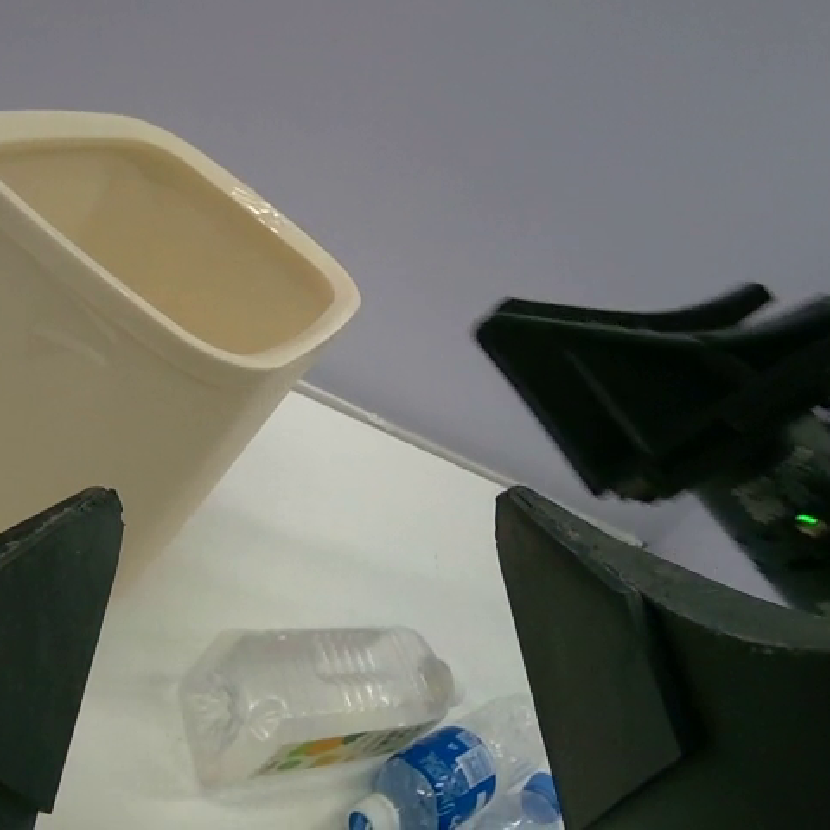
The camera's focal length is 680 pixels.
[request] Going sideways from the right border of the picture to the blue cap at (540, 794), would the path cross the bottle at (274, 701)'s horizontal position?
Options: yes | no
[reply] no
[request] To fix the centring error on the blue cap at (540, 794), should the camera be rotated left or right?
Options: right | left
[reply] right
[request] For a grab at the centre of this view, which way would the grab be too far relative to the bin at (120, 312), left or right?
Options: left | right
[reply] right
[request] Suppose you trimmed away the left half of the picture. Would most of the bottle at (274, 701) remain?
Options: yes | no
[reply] no
